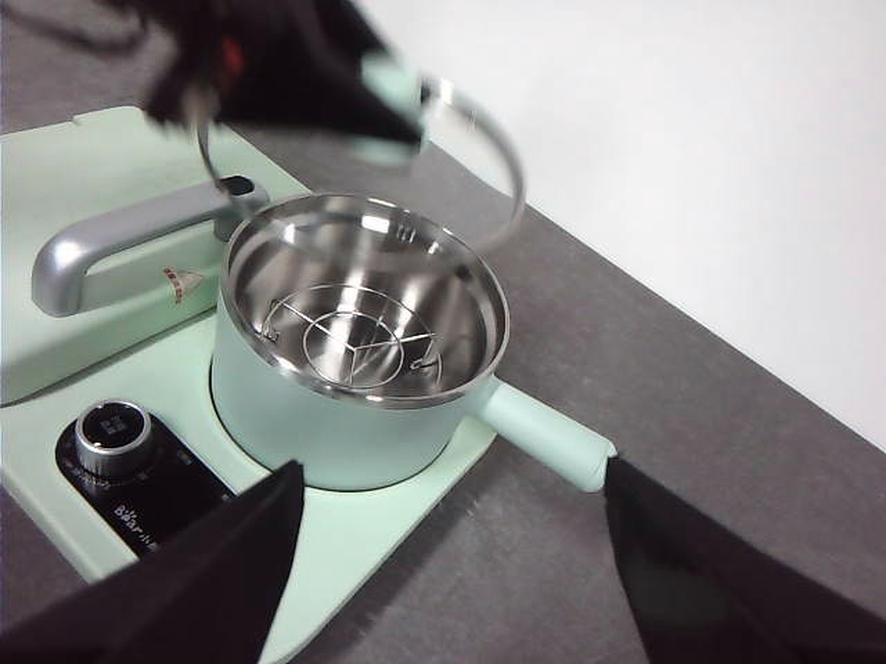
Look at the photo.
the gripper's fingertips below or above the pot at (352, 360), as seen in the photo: below
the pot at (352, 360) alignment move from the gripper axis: left: 6.2 cm and down: 8.2 cm
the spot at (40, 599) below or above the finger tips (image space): below
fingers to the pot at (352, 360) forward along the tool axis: 24.0 cm
